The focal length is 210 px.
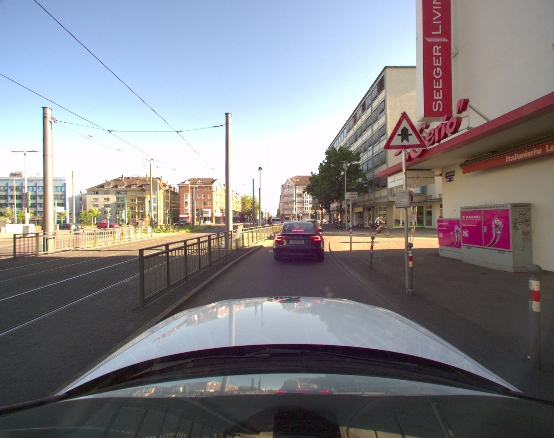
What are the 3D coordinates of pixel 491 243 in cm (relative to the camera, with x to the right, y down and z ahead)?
(576, 70, 566)

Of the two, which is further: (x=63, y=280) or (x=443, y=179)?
(x=443, y=179)

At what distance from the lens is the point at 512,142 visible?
5367 mm

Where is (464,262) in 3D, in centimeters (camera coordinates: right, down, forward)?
(567, 137, 640)

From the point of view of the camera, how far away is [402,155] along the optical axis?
4.10 meters

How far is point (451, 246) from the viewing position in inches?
283

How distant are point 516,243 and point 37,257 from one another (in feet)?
52.1

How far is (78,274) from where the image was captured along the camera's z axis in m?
5.72

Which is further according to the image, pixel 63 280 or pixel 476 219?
pixel 476 219

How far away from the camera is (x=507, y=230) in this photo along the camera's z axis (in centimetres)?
527

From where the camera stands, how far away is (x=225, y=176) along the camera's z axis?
991cm

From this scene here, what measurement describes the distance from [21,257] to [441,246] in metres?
16.1

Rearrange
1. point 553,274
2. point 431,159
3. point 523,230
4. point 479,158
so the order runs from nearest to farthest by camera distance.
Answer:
1. point 553,274
2. point 523,230
3. point 479,158
4. point 431,159

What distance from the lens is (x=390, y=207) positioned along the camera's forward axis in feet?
82.7

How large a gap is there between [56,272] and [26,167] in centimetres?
2610

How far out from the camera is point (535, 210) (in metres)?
5.09

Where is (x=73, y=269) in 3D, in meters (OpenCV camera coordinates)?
(-6.20, 1.52, 6.20)

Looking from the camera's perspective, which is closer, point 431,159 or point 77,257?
point 431,159

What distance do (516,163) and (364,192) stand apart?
90.7ft

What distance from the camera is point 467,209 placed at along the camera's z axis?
20.8 feet

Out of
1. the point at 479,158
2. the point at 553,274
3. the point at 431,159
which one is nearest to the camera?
the point at 553,274

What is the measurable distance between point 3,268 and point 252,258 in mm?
7756

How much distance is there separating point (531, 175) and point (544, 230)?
1.38 m
